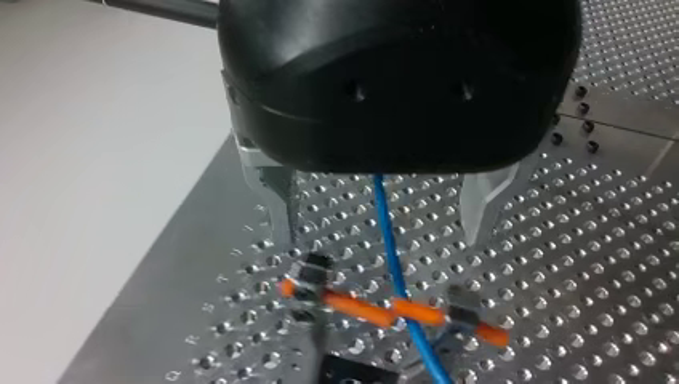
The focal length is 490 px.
The image puts point (x=197, y=338) at a depth of 25.4 centimetres.
Checking point (x=151, y=285) against point (x=638, y=228), the farther from the camera turns out to be point (x=638, y=228).
Comparing point (x=96, y=40) and point (x=47, y=349), the more distant object is point (x=96, y=40).
The estimated depth of point (x=56, y=316) from the camera is 25.8 centimetres.
The vector from point (x=151, y=285) to point (x=56, y=316) has a length of 4.8 centimetres.
